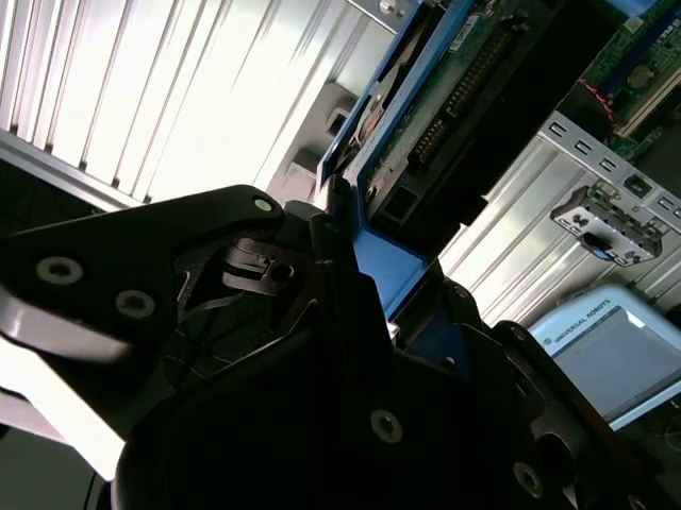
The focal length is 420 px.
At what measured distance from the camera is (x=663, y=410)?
5.619 ft

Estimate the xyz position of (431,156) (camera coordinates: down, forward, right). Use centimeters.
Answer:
(-2.9, 12.5, 2.7)

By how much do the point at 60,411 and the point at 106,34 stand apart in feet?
1.509

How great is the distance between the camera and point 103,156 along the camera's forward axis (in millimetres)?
476

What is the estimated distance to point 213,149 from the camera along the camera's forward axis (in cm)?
46.5

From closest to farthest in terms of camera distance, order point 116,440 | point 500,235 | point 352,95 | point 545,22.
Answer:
point 116,440
point 545,22
point 352,95
point 500,235

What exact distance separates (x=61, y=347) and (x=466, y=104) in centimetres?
11.0

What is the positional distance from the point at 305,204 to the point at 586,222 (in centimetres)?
29.4

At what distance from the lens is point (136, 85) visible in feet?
1.429

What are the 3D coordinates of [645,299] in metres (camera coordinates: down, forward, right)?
(0.058, 0.524, 0.386)

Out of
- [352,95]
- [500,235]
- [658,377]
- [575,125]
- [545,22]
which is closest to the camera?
[545,22]

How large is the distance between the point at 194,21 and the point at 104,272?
0.414 meters

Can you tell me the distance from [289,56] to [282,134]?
0.255 ft

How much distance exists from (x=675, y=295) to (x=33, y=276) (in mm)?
650

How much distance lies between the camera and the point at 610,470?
0.294ft

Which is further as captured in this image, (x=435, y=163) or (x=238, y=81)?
(x=238, y=81)

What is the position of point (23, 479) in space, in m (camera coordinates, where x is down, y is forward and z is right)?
(0.673, 1.235, -0.933)

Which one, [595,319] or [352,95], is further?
[595,319]

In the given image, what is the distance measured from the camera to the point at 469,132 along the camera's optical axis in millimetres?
118

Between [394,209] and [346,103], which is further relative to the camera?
[346,103]

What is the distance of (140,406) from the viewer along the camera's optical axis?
6.7 centimetres

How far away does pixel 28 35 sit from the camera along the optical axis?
0.418m

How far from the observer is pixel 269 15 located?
0.396m
